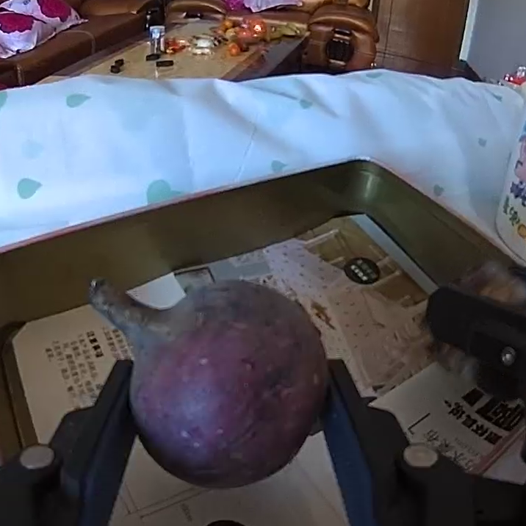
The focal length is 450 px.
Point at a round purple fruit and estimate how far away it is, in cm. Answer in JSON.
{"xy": [231, 380], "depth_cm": 8.5}
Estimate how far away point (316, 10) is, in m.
2.955
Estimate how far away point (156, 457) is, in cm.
9.1
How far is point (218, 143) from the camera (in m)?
0.252
